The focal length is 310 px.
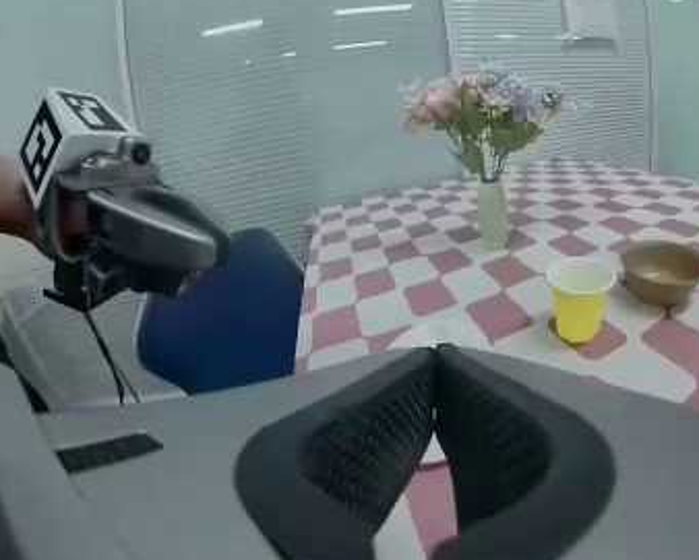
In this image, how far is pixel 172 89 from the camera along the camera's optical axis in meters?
0.909

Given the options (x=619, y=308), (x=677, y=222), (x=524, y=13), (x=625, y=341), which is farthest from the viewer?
(x=524, y=13)

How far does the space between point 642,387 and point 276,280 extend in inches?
27.95

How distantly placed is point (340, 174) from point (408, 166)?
0.247m

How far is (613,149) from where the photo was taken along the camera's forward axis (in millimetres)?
1032

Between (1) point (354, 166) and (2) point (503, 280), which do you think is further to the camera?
(1) point (354, 166)

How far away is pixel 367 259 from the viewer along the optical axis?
627 millimetres

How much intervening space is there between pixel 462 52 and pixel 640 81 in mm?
1001

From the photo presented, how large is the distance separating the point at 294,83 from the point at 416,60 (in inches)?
16.86

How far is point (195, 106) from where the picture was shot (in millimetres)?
939

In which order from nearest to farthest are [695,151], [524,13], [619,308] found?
[619,308] → [524,13] → [695,151]

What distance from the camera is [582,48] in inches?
32.28

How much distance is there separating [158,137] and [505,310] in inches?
46.01

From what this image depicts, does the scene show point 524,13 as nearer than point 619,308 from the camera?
No

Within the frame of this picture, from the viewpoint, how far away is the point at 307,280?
1.993 ft

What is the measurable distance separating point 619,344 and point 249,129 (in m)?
1.113

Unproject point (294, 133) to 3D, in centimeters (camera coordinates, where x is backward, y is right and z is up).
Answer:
(-99.3, -20.2, 47.6)

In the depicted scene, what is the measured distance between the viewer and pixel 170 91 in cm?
91.2

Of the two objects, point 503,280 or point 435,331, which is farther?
point 503,280

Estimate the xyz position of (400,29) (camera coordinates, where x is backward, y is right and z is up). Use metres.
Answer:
(-0.832, 0.129, 0.831)

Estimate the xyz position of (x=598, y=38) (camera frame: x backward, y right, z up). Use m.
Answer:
(-0.788, 1.034, 1.001)

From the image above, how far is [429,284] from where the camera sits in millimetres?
492

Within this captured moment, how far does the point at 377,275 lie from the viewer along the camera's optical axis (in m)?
0.558
